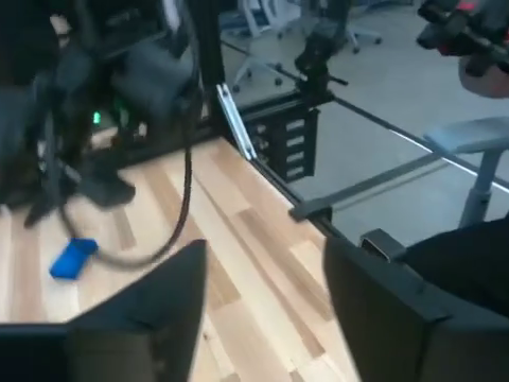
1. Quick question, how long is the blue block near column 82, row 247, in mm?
63 millimetres
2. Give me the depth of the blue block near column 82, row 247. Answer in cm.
47.9 centimetres
